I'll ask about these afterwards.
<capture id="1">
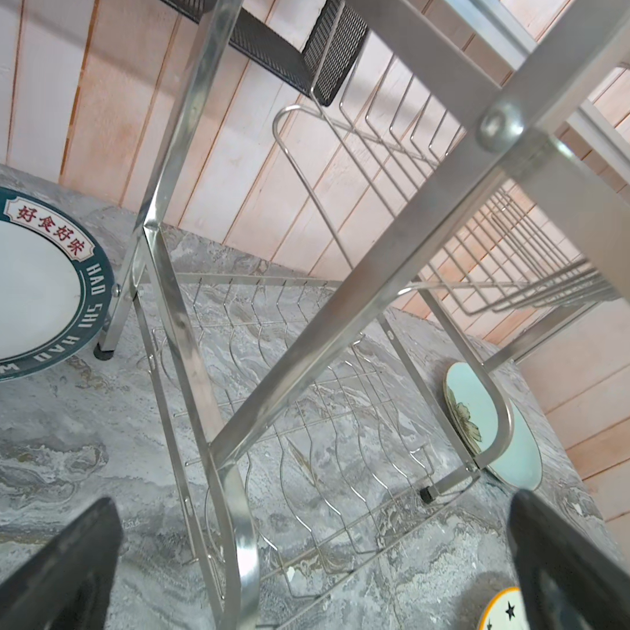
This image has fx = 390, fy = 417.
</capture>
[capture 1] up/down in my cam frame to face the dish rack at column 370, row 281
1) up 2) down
1
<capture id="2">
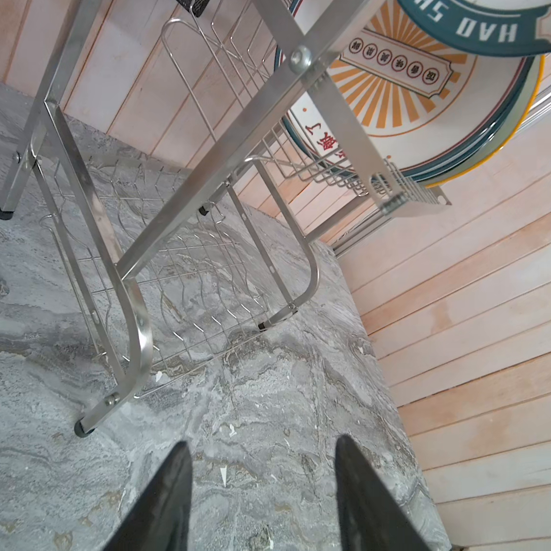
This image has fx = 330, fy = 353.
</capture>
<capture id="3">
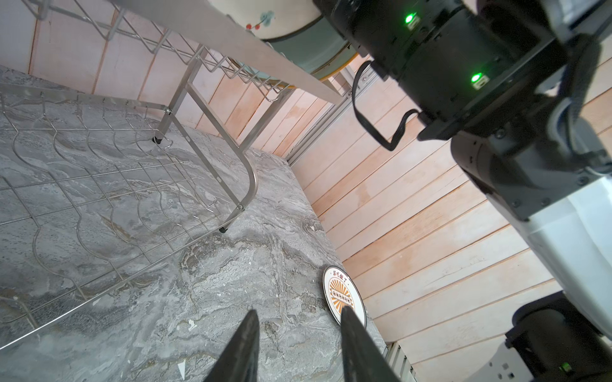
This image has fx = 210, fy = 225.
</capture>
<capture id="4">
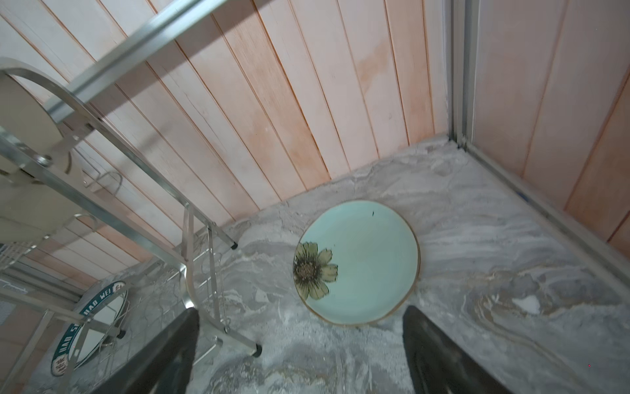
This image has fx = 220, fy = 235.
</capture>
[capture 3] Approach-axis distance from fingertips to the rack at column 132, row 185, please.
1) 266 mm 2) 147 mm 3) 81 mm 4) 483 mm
1
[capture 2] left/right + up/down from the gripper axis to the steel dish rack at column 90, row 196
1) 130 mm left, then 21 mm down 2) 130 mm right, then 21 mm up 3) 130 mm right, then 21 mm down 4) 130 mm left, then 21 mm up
4
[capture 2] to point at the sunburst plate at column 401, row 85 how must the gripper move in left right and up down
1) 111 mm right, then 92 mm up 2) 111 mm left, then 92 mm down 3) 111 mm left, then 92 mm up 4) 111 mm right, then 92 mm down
1
